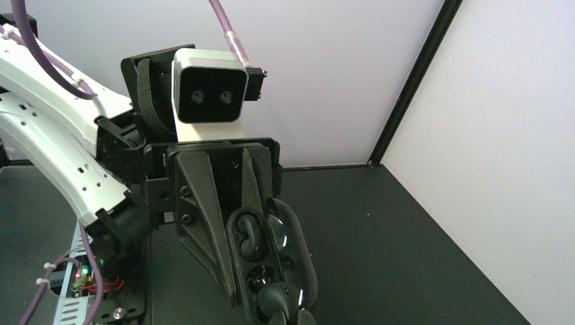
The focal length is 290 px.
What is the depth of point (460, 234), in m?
0.746
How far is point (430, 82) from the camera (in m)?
0.818
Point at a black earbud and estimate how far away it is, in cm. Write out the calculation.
Pixel: (254, 246)
Opposite edges: (242, 215), (257, 260)
Apparent span = sqrt((257 - 242)^2 + (260 - 215)^2) = 47 px
Actual span ≈ 2.6 cm
Depth = focal length * actual span / apparent span = 290 * 2.6 / 47 = 16.0 cm
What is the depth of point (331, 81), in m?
0.772
